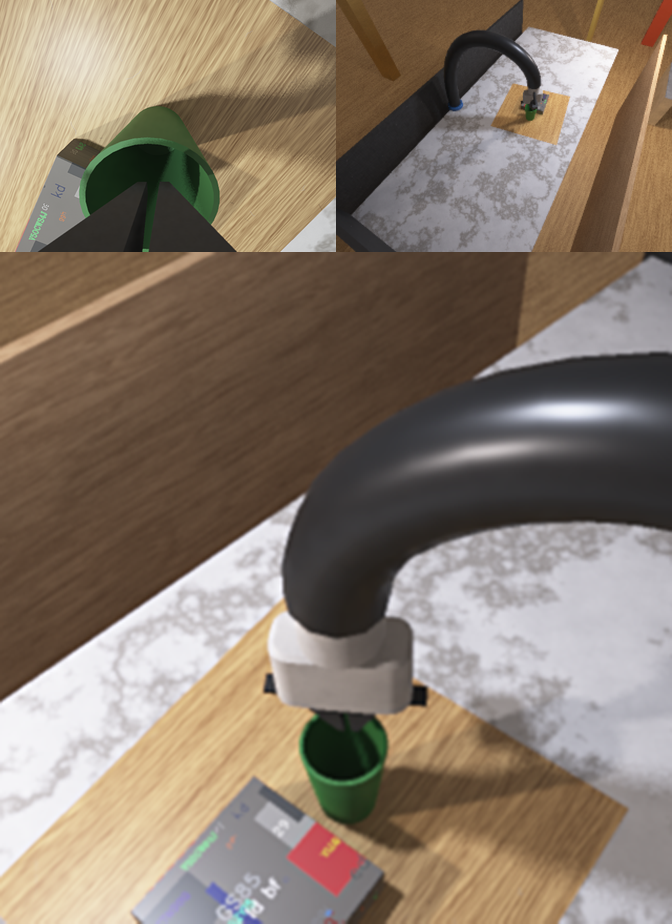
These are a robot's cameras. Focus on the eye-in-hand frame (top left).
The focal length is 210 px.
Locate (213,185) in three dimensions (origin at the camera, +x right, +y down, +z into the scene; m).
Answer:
(0.022, 0.028, 0.102)

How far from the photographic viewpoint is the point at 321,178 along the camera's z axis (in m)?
0.209

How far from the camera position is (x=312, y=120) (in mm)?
188

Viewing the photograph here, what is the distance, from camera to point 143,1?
15.6 centimetres

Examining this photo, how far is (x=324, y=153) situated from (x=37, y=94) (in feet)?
0.860

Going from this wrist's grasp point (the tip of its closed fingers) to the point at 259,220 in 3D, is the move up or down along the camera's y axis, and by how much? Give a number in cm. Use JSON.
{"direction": "down", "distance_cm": 7.2}

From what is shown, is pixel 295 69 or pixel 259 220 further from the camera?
pixel 259 220

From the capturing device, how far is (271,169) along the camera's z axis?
20.5cm

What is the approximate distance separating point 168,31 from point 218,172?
133 mm

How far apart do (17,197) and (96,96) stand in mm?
138

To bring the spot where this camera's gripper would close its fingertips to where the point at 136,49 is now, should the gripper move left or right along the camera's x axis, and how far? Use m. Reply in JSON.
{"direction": "left", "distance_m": 0.018}

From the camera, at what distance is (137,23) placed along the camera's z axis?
6.35 inches

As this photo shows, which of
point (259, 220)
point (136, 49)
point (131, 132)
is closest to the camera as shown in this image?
point (131, 132)

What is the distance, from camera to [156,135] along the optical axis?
0.098 metres

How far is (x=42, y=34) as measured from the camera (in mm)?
164

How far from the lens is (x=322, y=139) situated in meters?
0.194

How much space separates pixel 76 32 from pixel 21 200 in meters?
0.175

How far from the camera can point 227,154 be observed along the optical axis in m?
0.199

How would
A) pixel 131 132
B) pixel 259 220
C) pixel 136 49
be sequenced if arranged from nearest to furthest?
pixel 131 132 → pixel 136 49 → pixel 259 220

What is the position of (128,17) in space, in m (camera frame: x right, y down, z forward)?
(-0.030, -0.081, 0.160)

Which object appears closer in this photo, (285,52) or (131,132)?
(131,132)

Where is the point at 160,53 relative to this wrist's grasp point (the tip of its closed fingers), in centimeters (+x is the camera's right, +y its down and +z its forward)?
(0.0, -8.5, 7.3)

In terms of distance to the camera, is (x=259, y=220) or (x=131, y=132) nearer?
(x=131, y=132)

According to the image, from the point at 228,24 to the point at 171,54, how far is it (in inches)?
1.92

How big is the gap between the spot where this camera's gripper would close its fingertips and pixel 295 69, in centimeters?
15.3

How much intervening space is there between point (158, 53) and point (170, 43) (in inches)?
0.49

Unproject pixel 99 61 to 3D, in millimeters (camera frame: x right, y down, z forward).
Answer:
(-55, -51, 171)
